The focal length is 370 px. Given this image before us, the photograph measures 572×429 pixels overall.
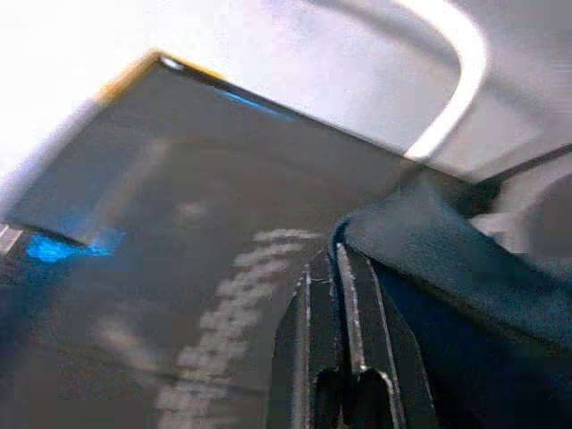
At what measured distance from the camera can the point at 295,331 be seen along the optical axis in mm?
73

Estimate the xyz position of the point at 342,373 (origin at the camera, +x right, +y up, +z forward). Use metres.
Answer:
(0.010, -0.030, 0.067)

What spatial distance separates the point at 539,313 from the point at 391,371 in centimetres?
5.8

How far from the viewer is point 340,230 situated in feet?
0.342

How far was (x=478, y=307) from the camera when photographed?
0.302 ft

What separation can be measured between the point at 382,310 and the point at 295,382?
2.5 cm

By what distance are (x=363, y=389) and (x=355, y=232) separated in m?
0.042

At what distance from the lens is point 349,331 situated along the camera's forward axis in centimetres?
7.2

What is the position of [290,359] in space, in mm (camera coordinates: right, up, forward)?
(0, -27, 67)

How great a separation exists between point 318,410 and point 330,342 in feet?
0.039

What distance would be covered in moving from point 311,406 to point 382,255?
0.142 ft

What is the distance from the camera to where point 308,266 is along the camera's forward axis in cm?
8.9

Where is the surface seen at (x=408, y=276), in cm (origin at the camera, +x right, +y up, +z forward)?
(3.0, -1.6, 9.1)

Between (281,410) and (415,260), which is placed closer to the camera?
(281,410)

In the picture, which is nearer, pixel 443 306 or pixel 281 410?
pixel 281 410

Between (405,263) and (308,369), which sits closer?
(308,369)

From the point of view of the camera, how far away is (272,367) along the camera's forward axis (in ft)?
0.223

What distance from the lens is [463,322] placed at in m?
0.089

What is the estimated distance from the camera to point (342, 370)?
0.220 ft

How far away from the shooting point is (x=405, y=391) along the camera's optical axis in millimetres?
62
